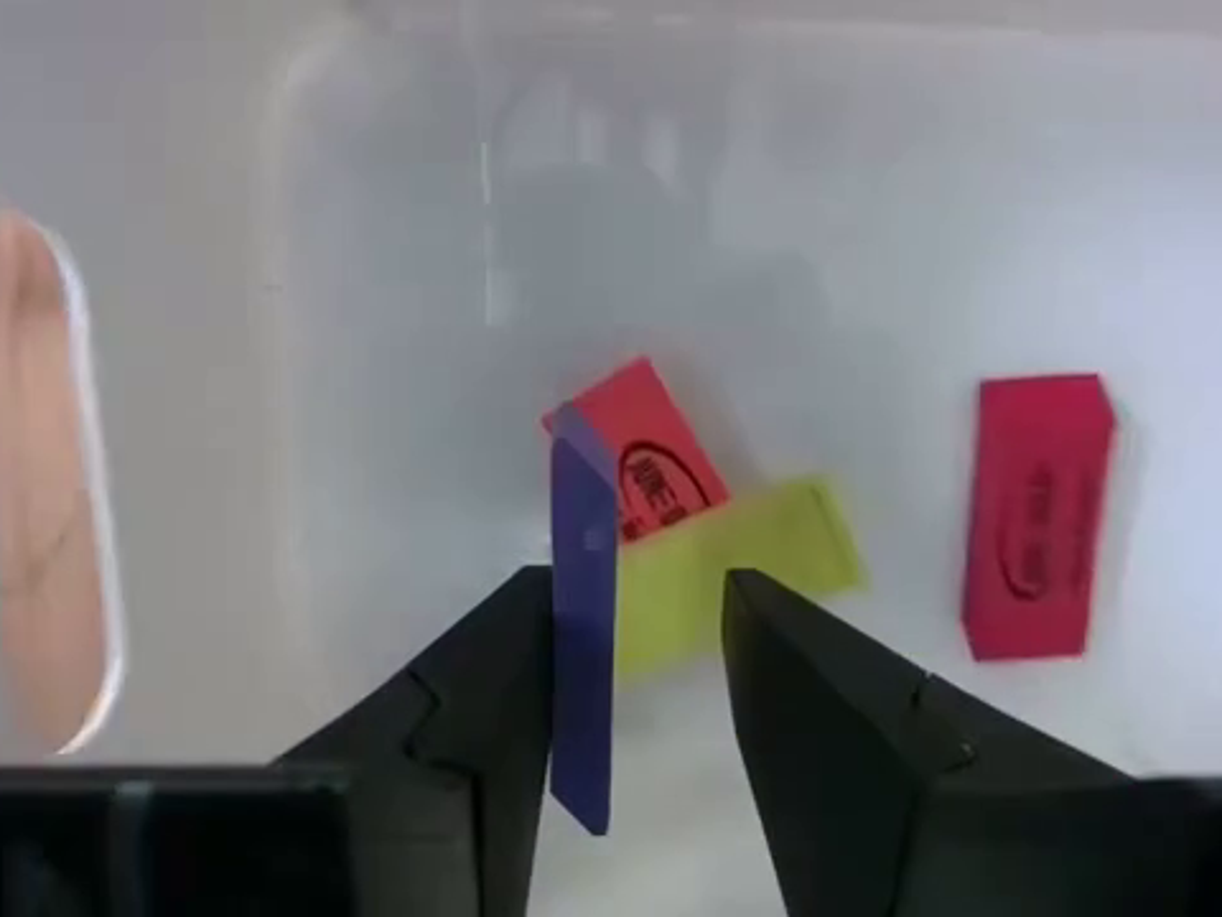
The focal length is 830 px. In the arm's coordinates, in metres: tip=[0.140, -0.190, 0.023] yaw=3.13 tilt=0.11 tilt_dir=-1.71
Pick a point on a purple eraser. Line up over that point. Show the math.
Purple eraser: at (579, 612)
Where the gripper would land: (637, 539)
Error right in the image ≈ -0.010 m
Error up in the image ≈ 0.005 m, after correcting for the viewing angle (in raw pixels, the point is below the landing spot)
Image right, in the arm's axes = (cos(yaw), sin(yaw)) = (cos(3.13), sin(3.13)) = (-1.000, 0.012)
Image up, in the arm's axes = (-sin(yaw), cos(yaw)) = (-0.012, -1.000)
Move = error right · image right + error up · image up = -0.010 · (-1.000, 0.012) + 0.005 · (-0.012, -1.000) = (0.010, -0.005) m
Target = tip + move = (0.140, -0.190) + (0.010, -0.005) = (0.150, -0.195) m
Length of the move = √(0.010² + (-0.005)²) = 0.011 m
Lined up before moving (within 0.02 m)? 0.011 < 0.02, so yes
